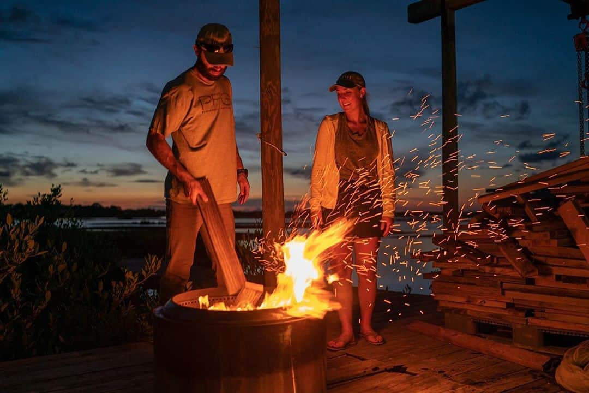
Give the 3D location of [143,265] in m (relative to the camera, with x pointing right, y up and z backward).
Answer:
(-3.23, -1.46, -11.80)

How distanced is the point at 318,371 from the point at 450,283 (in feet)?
9.47

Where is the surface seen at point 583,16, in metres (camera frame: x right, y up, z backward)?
(3.35, 2.08, -6.41)

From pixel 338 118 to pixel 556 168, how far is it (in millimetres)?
2017

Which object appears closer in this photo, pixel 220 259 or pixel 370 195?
pixel 220 259

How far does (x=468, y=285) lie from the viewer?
17.2ft

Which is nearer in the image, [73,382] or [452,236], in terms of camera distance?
[73,382]

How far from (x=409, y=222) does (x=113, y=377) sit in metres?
3.05

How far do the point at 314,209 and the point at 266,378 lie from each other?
210 centimetres

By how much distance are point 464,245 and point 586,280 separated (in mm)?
1108

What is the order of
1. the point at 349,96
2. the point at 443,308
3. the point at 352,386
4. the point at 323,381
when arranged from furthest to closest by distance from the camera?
the point at 443,308, the point at 349,96, the point at 352,386, the point at 323,381

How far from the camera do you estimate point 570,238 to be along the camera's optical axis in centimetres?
473

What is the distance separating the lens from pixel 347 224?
460cm

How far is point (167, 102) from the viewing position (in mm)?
3750

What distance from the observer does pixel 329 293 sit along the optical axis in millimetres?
3098

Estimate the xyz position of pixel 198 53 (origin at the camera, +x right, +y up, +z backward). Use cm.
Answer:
(-66, 99, -383)

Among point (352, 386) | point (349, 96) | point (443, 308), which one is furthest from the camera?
point (443, 308)

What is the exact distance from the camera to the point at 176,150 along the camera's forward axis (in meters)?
3.94

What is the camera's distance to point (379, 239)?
4832 mm

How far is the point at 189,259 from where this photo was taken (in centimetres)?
400

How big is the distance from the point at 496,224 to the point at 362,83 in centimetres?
187

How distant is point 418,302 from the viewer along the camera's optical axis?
22.4 ft

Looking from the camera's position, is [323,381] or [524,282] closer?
[323,381]
